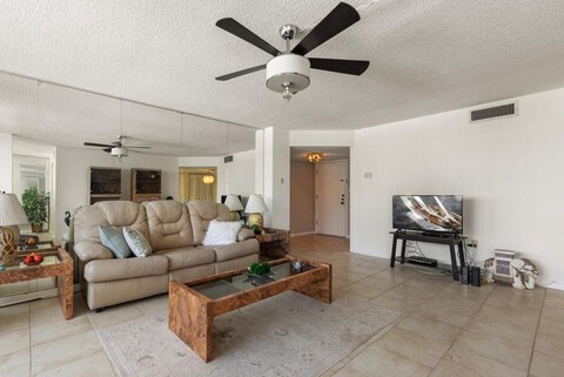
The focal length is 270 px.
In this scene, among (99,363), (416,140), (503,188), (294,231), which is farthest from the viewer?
(294,231)

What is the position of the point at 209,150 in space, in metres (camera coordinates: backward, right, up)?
(-5.79, -1.66, 0.86)

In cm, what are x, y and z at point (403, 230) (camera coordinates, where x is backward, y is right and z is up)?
(-455, 190, -66)

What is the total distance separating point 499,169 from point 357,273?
2423mm

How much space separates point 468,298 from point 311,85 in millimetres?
3043

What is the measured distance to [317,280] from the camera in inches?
118

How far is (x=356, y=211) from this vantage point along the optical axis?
5.53 metres

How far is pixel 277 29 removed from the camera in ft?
6.49

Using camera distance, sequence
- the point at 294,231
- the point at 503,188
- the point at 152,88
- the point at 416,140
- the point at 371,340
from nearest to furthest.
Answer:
the point at 371,340
the point at 152,88
the point at 503,188
the point at 416,140
the point at 294,231

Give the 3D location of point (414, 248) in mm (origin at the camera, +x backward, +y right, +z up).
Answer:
(-4834, 2182, -996)

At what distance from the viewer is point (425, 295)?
3.39 m

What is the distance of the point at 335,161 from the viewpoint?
7822mm

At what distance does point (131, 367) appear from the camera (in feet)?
5.73

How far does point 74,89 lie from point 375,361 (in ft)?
13.2

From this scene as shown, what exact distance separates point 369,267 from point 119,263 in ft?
12.0

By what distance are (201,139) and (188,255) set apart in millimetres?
2698

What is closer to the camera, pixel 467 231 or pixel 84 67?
pixel 84 67

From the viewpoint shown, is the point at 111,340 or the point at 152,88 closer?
the point at 111,340

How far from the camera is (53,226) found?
304cm

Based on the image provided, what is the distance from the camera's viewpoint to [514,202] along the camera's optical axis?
396 centimetres

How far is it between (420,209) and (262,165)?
2795 mm

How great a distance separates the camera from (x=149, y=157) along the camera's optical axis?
16.8ft

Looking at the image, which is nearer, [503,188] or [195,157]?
[503,188]
